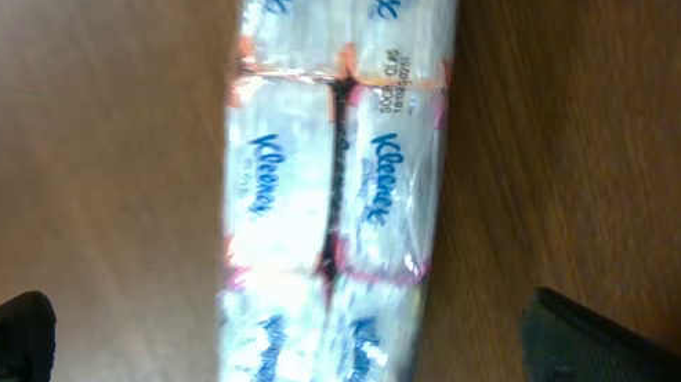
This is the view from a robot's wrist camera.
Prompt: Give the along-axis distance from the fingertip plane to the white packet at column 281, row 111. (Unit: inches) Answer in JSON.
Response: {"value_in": 1.7}

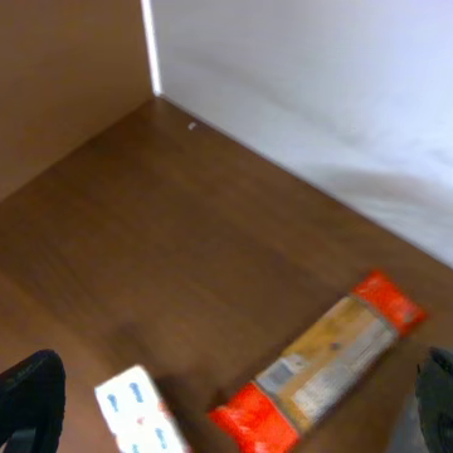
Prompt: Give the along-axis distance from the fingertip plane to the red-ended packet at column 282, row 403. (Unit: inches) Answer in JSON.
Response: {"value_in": 10.3}

